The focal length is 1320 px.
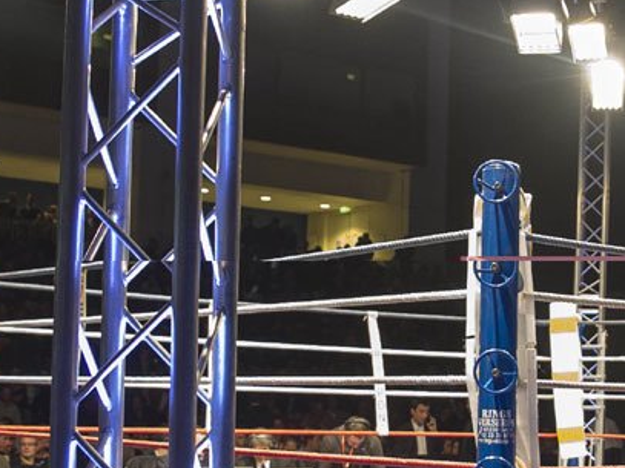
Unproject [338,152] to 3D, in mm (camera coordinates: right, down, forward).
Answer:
(312, -961, 15697)

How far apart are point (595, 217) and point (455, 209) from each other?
6.01ft

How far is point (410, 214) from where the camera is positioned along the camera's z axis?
16.2m

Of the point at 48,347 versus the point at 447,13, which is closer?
the point at 48,347

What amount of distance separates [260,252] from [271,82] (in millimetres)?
2373

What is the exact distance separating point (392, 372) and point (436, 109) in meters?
4.72

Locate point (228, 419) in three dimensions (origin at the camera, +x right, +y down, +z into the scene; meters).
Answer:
(-0.18, 0.40, 2.92)

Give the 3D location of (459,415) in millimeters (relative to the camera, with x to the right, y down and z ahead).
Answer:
(1268, 1566, 11358)

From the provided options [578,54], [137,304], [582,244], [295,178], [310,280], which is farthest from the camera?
[295,178]

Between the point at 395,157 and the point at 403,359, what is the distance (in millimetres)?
4059

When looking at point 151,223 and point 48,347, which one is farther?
point 151,223

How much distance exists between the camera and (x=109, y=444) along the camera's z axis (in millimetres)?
3068

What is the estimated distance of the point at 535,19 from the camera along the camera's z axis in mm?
7142

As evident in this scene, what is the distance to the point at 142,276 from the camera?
1168cm

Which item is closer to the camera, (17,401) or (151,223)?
(17,401)

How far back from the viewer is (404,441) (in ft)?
30.8

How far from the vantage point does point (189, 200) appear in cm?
275

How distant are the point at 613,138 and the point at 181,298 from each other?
10.8m

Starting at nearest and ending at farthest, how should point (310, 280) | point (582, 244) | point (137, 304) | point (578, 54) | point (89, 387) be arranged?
1. point (89, 387)
2. point (582, 244)
3. point (578, 54)
4. point (137, 304)
5. point (310, 280)

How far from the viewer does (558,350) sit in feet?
12.2

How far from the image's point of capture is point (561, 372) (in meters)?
3.59

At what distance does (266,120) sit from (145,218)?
1974 millimetres

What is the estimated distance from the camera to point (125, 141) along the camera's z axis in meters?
3.17
